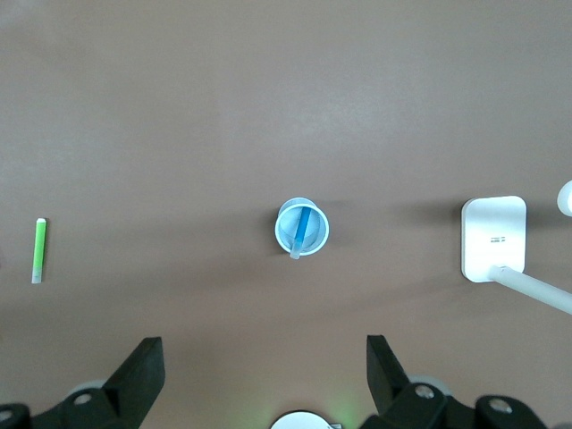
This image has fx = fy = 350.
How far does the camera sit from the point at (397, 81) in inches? 25 inches
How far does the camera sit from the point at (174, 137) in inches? 26 inches
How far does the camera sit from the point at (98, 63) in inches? 25 inches
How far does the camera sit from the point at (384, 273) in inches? 27 inches
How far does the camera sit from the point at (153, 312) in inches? 28 inches
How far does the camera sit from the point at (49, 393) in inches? 29 inches
